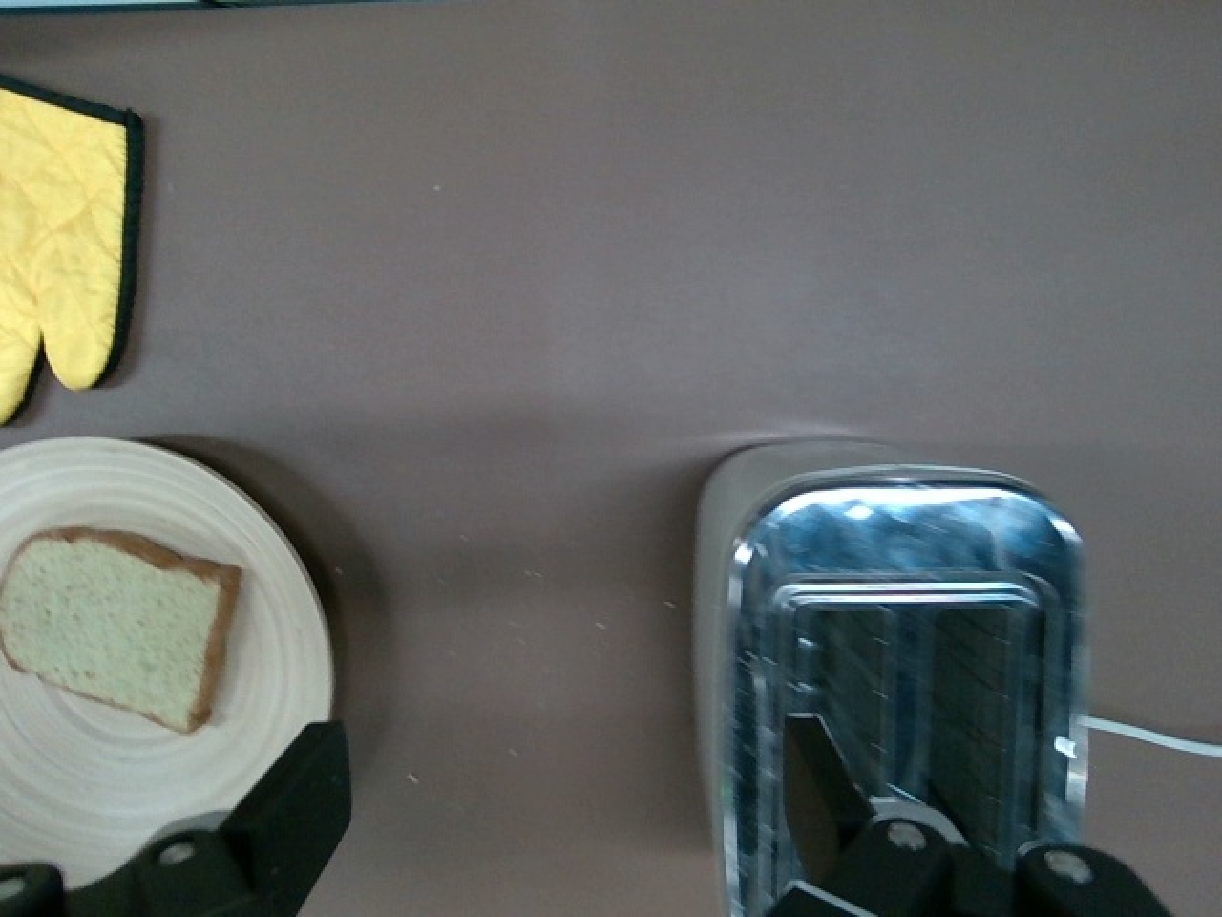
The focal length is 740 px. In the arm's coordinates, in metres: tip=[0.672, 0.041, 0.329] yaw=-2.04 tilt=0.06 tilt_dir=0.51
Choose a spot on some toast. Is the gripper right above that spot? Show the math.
Toast: at (115, 621)
Going straight down, the gripper lands at: (620, 511)
Gap right in the image ≈ -0.327 m
Gap up in the image ≈ -0.064 m
Image right, in the arm's axes = (cos(yaw), sin(yaw)) = (cos(-2.04), sin(-2.04)) = (-0.452, -0.892)
Image up, in the arm's axes = (-sin(yaw), cos(yaw)) = (0.892, -0.452)
Move = gap right × image right + gap up × image up = -0.327 × (-0.452, -0.892) + (-0.064) × (0.892, -0.452) = (0.091, 0.321) m
Goal = tip + move = (0.672, 0.041) + (0.091, 0.321) = (0.763, 0.362) m
Distance to move = √(0.091² + 0.321²) = 0.334 m
Lined up (within 0.02 m)? 0.334 ≥ 0.02, so no
